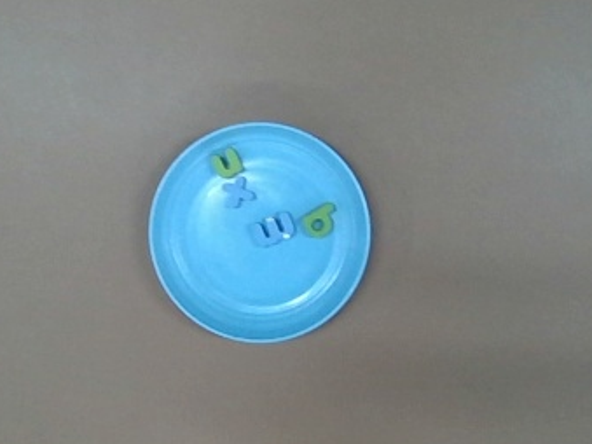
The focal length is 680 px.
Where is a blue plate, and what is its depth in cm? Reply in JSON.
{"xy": [275, 308], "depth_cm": 63.8}
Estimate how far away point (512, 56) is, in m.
0.603
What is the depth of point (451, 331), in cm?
64.5
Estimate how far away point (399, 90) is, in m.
0.611
